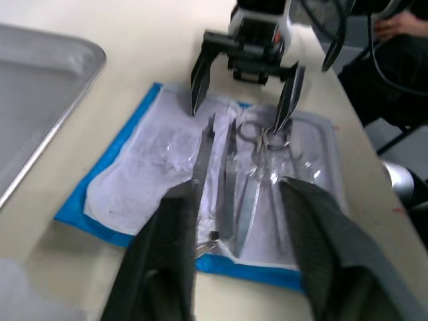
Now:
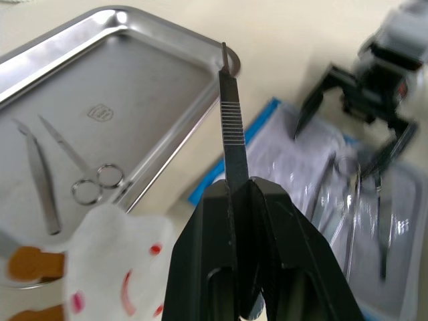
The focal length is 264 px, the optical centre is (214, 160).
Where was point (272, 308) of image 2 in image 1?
on the gripper
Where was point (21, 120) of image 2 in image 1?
out of view
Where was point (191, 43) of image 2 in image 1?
[46, 45]
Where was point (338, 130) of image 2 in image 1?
[231, 98]
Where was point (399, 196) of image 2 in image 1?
[308, 145]
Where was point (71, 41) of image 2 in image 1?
out of view
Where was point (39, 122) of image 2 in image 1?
out of view
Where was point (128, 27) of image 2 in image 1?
out of view
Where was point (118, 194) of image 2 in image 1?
out of view
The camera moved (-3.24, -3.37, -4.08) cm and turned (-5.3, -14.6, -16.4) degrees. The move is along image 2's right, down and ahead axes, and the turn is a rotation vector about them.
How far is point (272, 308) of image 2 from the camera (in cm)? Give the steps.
Match in image 1: it moves with the camera, so can't triangulate
Estimated depth ≈ 6.3 cm
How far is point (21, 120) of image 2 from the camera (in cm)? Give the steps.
Match in image 1: out of view, so can't triangulate
Estimated depth ≈ 26.0 cm
